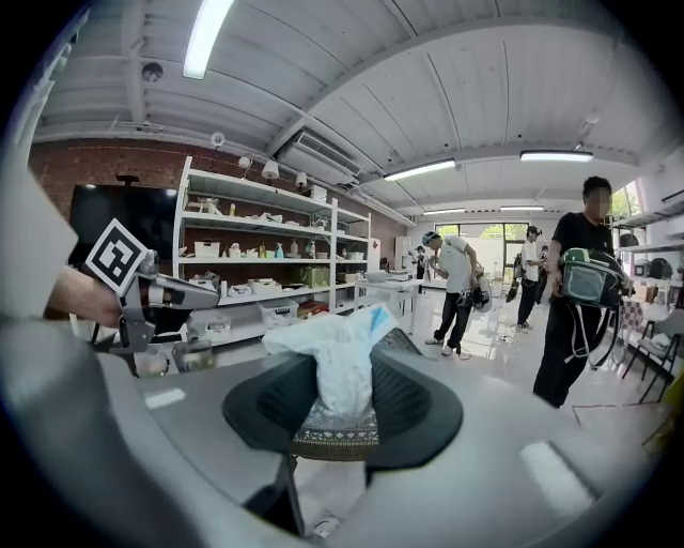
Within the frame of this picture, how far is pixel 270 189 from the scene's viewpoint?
1685mm

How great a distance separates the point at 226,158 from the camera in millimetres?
1705

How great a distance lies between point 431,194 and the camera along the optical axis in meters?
3.773

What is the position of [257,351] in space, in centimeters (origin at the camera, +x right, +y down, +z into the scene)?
(-97.4, 90.1, 154.3)

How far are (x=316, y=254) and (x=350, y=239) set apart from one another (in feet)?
2.570

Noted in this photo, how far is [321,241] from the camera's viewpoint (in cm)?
307.7

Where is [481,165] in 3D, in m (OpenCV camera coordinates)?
(2.491, -1.914, 2.103)

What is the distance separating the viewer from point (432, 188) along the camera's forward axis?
3.448 metres

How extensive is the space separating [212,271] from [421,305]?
4016mm

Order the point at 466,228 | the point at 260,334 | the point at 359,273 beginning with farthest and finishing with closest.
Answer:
the point at 466,228 > the point at 359,273 > the point at 260,334

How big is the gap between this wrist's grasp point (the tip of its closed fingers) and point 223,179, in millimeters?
1964

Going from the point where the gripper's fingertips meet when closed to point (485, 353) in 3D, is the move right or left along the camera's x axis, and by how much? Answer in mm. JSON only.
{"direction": "right", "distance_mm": 1668}

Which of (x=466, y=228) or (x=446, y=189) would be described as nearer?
(x=446, y=189)

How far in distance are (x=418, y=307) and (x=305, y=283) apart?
2538 millimetres

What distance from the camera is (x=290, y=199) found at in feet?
6.694

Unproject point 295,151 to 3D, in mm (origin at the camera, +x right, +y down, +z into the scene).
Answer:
(-702, -1678, 1929)

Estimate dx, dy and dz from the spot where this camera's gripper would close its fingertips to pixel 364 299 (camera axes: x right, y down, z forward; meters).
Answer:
(0.250, 0.304, 1.842)

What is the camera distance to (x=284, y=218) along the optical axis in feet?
8.147

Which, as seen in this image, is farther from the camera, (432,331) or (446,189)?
(446,189)

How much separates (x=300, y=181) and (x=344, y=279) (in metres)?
1.746

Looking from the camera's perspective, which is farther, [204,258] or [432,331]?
[432,331]

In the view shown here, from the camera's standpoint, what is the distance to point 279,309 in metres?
1.732

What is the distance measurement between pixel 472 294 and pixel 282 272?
2591 millimetres

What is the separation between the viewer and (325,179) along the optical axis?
282.4 centimetres

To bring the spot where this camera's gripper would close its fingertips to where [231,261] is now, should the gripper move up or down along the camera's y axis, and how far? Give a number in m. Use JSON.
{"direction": "up", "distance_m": 0.139}

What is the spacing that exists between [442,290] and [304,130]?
5.883 metres

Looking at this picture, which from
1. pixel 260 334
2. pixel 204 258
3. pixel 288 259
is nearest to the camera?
pixel 204 258
